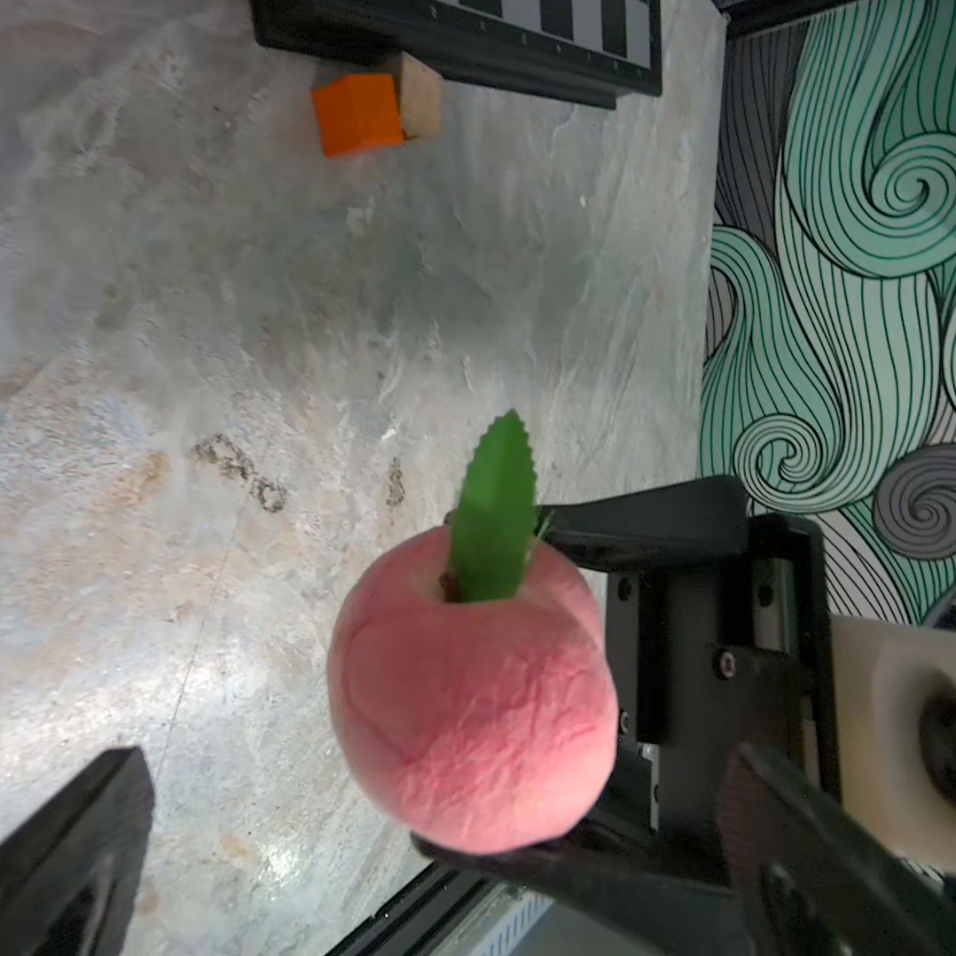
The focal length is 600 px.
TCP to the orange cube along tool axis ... 25.5 centimeters
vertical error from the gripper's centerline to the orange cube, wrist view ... up 9.1 centimeters
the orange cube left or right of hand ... left
